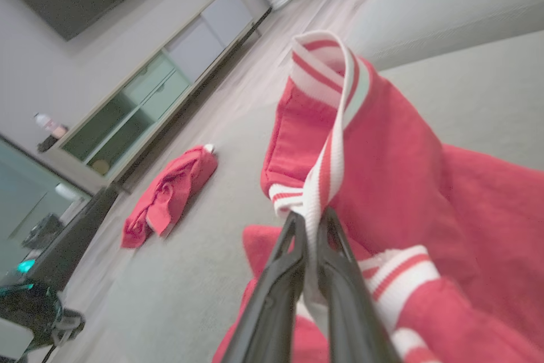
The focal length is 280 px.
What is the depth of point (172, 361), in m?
0.300
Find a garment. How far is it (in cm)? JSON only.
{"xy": [512, 225], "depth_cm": 14.7}
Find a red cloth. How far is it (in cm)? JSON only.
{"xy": [180, 181], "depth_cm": 45.5}
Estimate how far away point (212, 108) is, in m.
2.149
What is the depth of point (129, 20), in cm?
219.5
